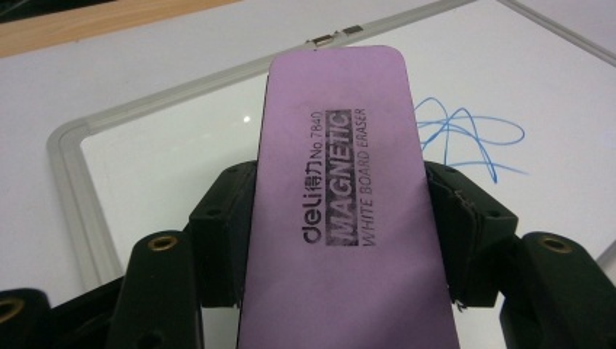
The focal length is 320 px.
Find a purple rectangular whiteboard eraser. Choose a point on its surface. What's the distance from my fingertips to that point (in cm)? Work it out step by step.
Where the fingertips would meet: at (335, 195), depth ~ 11.4 cm
Purple rectangular whiteboard eraser: at (347, 284), depth ~ 7.5 cm
Ahead = object depth - fingertip depth = 7.5 - 11.4 = -3.9 cm
Right of the fingertips ~ 0.0 cm
Down from the fingertips ~ 1.9 cm
Total distance = sqrt(ahead**2 + right**2 + down**2) = sqrt((-3.9)**2 + 0.0**2 + 1.9**2) = 4.3 cm
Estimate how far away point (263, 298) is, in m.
0.075
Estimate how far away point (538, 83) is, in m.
0.269
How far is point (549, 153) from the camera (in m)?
0.223
